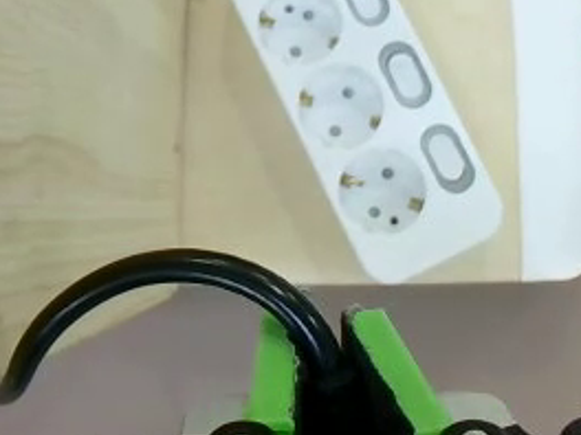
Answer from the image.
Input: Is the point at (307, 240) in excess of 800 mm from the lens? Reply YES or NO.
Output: NO
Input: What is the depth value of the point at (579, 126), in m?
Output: Approximately 0.368 m
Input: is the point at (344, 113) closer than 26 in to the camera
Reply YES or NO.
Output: YES
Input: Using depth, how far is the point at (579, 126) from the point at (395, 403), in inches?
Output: Approximately 11.3 in
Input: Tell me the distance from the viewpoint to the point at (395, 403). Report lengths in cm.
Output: Approximately 12.1 cm
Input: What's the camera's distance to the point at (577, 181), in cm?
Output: Approximately 36.9 cm
